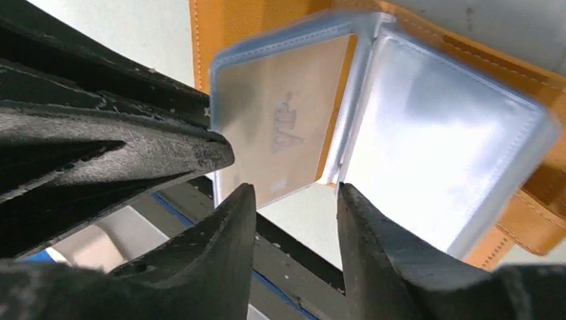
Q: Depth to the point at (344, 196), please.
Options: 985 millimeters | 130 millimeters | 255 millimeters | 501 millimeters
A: 130 millimeters
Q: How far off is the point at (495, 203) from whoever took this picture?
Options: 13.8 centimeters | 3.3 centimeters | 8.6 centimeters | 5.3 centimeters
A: 13.8 centimeters
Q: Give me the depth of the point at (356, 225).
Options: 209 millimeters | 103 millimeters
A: 103 millimeters
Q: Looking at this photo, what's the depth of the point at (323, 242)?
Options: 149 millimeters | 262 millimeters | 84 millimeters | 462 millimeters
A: 262 millimeters
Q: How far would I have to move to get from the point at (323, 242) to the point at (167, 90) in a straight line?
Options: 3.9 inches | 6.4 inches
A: 6.4 inches
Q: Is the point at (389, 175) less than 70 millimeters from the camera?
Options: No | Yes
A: No
